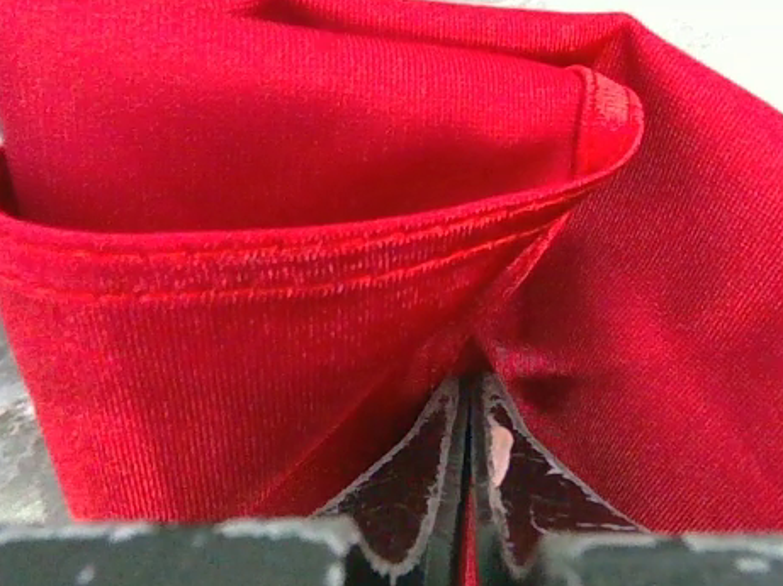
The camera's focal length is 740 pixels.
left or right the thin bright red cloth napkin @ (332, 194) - left
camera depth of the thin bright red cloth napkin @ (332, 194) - 9.5 centimeters
